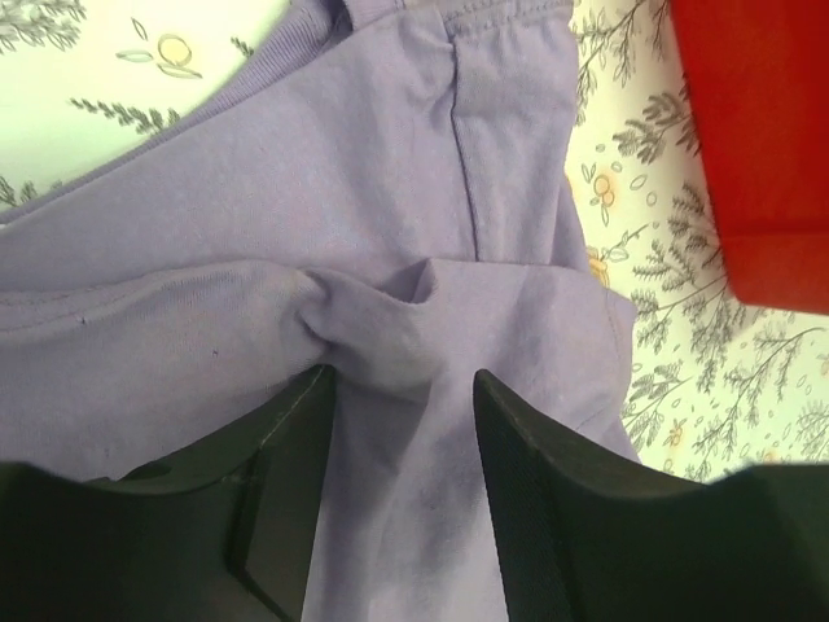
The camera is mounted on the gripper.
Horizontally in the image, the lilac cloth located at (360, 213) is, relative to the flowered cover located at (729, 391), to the left.
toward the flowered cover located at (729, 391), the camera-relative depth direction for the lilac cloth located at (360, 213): farther
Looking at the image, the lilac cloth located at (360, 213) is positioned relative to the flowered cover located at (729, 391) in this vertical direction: up.
